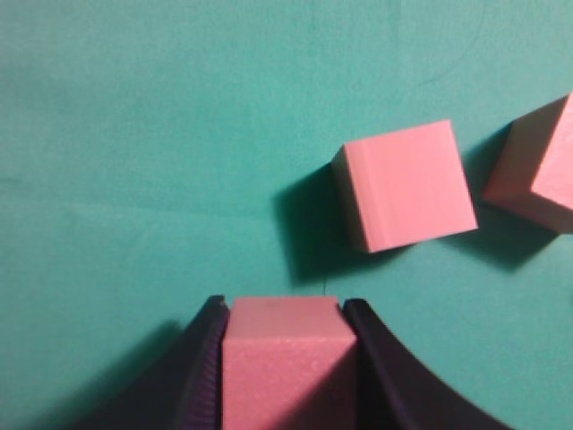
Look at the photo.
**What's farther from the viewpoint: the held cube or the surface at (423,133)?**
The surface at (423,133), I'd say.

**What is the direct line distance between the surface at (367,339) and the surface at (542,339)? Give it in centimetres.**
Around 8.6 cm.

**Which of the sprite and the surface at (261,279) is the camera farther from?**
This photo doesn't show any sprite.

